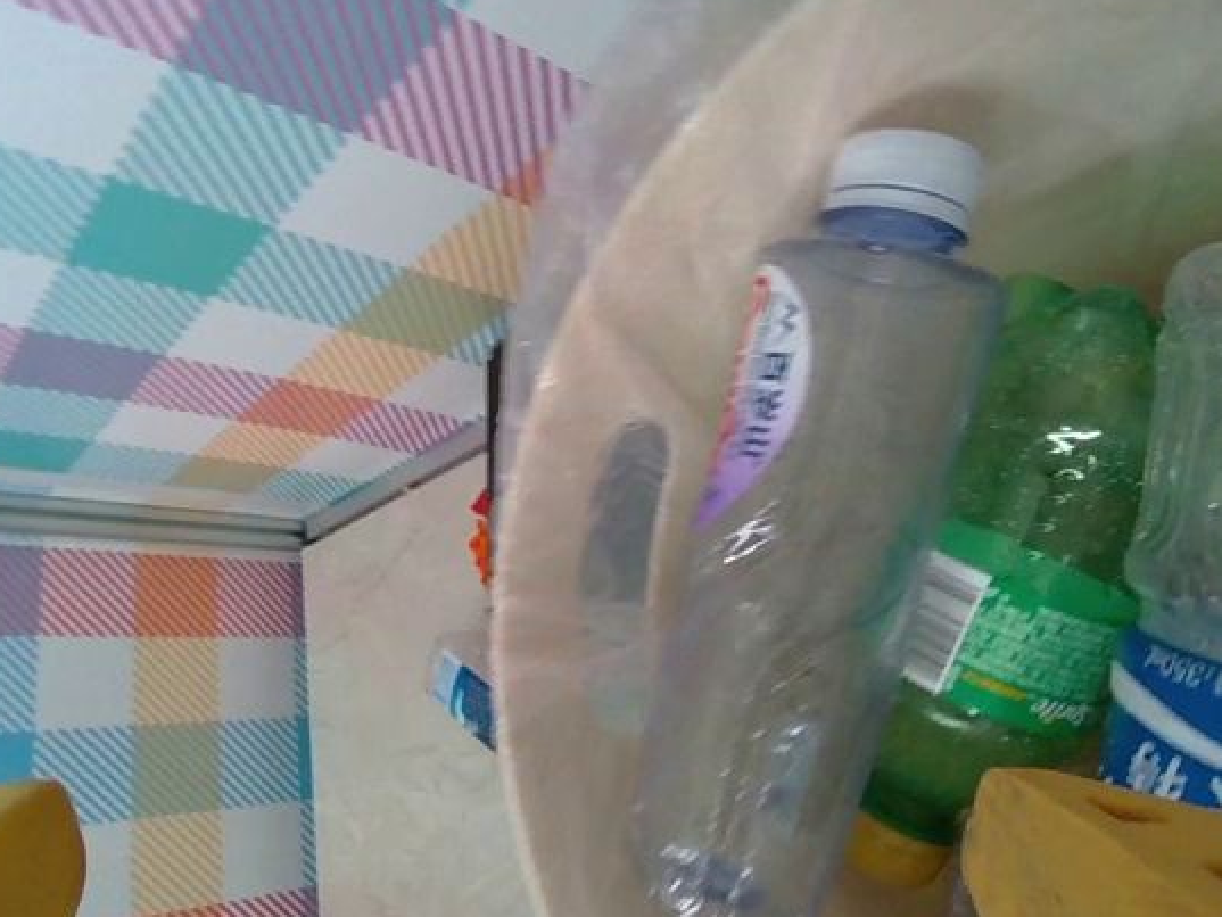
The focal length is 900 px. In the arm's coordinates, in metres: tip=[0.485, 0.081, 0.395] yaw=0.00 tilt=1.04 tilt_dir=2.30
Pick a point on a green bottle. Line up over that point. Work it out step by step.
Green bottle: at (1025, 608)
Going straight down, the gripper lands at: (1099, 751)
Gap right in the picture ≈ -0.003 m
Gap up in the picture ≈ 0.032 m
Picture right, in the arm's axes = (cos(yaw), sin(yaw)) = (cos(0.00), sin(0.00)) = (1.000, 0.000)
Picture up, in the arm's axes = (-sin(yaw), cos(yaw)) = (0.000, 1.000)
Move = gap right × picture right + gap up × picture up = -0.003 × (1.000, 0.000) + 0.032 × (0.000, 1.000) = (-0.003, 0.032) m
Goal = tip + move = (0.485, 0.081) + (-0.003, 0.032) = (0.482, 0.113) m
Distance to move = √((-0.003)² + 0.032²) = 0.032 m
Already lined up (within 0.02 m)? 0.032 ≥ 0.02, so no
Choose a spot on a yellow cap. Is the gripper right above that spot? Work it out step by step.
Yellow cap: at (893, 858)
Going straight down, the gripper lands at: (1099, 751)
Gap right in the picture ≈ -0.053 m
Gap up in the picture ≈ -0.029 m
Picture right, in the arm's axes = (cos(yaw), sin(yaw)) = (cos(0.00), sin(0.00)) = (1.000, 0.000)
Picture up, in the arm's axes = (-sin(yaw), cos(yaw)) = (0.000, 1.000)
Move = gap right × picture right + gap up × picture up = -0.053 × (1.000, 0.000) + (-0.029) × (0.000, 1.000) = (-0.053, -0.029) m
Goal = tip + move = (0.485, 0.081) + (-0.053, -0.029) = (0.432, 0.052) m
Distance to move = √((-0.053)² + (-0.029)²) = 0.060 m
Lined up (within 0.02 m)? 0.060 ≥ 0.02, so no
